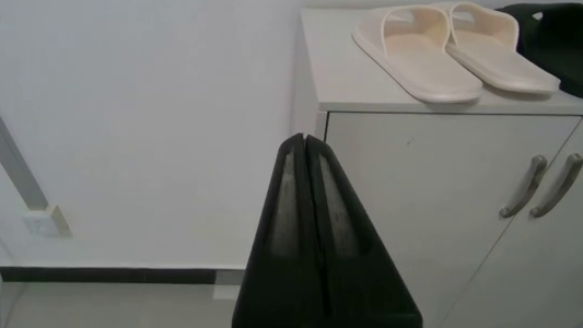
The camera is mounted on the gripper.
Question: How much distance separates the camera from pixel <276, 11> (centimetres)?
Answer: 58 centimetres.

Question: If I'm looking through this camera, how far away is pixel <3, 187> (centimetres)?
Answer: Roughly 75 centimetres.

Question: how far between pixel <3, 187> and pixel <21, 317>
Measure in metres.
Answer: 0.39 metres or so.

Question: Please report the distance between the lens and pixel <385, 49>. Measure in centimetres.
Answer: The camera is 40 centimetres from pixel <385, 49>.

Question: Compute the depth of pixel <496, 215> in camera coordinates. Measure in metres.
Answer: 0.47 metres.

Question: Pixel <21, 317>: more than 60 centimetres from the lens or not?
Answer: yes

